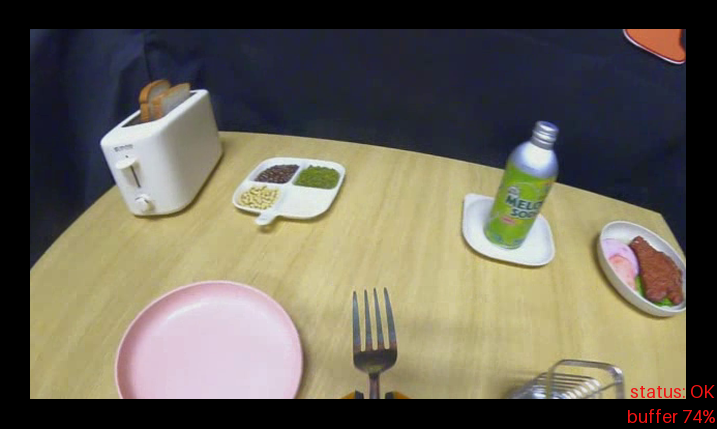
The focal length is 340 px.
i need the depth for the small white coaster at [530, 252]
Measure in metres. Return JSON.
{"estimate_m": 0.425}
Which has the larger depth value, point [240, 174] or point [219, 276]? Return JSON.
{"estimate": "point [240, 174]"}
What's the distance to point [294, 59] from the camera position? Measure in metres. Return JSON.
{"estimate_m": 0.693}
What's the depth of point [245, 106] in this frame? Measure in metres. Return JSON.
{"estimate_m": 0.824}
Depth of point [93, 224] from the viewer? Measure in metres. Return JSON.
{"estimate_m": 0.487}
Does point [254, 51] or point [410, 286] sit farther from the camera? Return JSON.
{"estimate": "point [254, 51]"}
